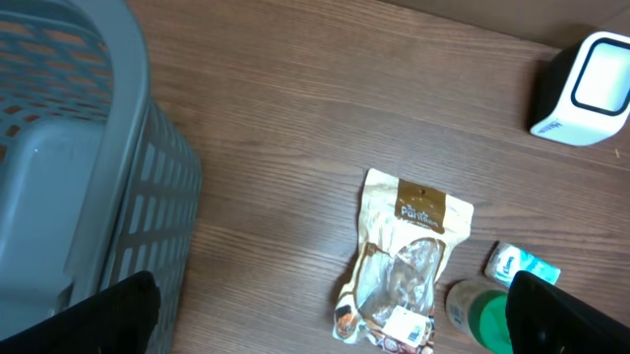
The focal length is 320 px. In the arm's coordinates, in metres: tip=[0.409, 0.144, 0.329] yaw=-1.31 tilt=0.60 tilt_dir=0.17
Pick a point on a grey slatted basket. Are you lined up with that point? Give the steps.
Grey slatted basket: at (101, 166)
Spot straight below the gripper: (299, 239)
Error right in the image ≈ -0.100 m
Error up in the image ≈ 0.046 m
Image right, in the arm's axes = (cos(yaw), sin(yaw)) = (cos(-1.31), sin(-1.31)) = (0.258, -0.966)
Image up, in the arm's axes = (-sin(yaw), cos(yaw)) = (0.966, 0.258)
Move = error right * image right + error up * image up = -0.100 * (0.258, -0.966) + 0.046 * (0.966, 0.258) = (0.019, 0.108) m
New position = tip + move = (0.409, 0.144) + (0.019, 0.108) = (0.428, 0.252) m
Length of the move = sqrt(0.019^2 + 0.108^2) = 0.110 m
Lined up (within 0.02 m)? 0.110 >= 0.02, so no
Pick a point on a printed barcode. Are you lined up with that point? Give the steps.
Printed barcode: at (414, 334)
Spot straight below the gripper: (299, 239)
Error right in the image ≈ 0.142 m
Error up in the image ≈ -0.113 m
Image right, in the arm's axes = (cos(yaw), sin(yaw)) = (cos(-1.31), sin(-1.31)) = (0.258, -0.966)
Image up, in the arm's axes = (-sin(yaw), cos(yaw)) = (0.966, 0.258)
Move = error right * image right + error up * image up = 0.142 * (0.258, -0.966) + (-0.113) * (0.966, 0.258) = (-0.073, -0.166) m
New position = tip + move = (0.409, 0.144) + (-0.073, -0.166) = (0.336, -0.022) m
Length of the move = sqrt((-0.073)^2 + (-0.166)^2) = 0.181 m
Lined up (within 0.02 m)? 0.181 >= 0.02, so no
